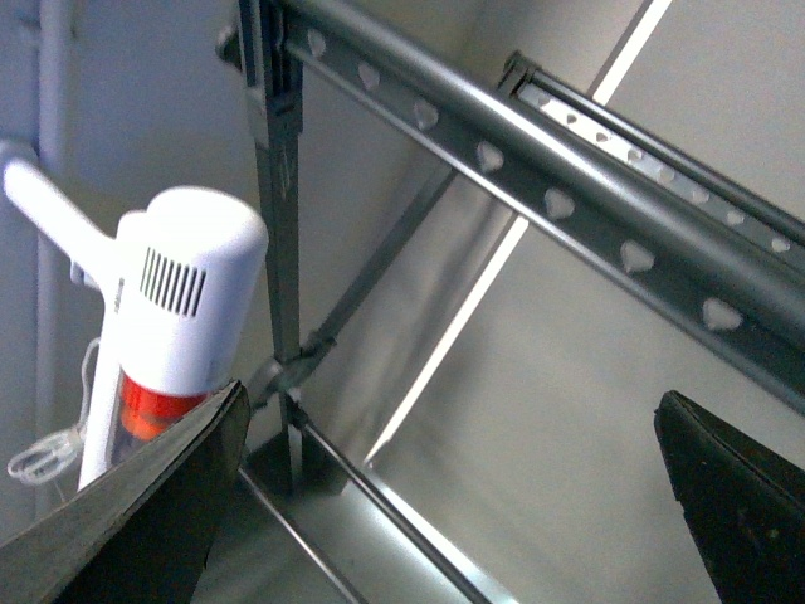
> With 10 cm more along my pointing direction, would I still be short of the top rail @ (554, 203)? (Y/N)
Y
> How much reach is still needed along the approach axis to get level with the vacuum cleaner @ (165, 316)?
27.7 cm
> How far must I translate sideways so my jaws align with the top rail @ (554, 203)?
right 8.3 cm
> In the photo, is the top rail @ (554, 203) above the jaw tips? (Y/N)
Y
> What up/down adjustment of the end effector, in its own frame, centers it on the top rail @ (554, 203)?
down 3.0 cm
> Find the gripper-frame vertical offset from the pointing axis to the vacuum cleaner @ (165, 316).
down 14.5 cm
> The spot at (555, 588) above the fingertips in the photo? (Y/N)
N
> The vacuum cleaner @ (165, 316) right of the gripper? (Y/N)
N
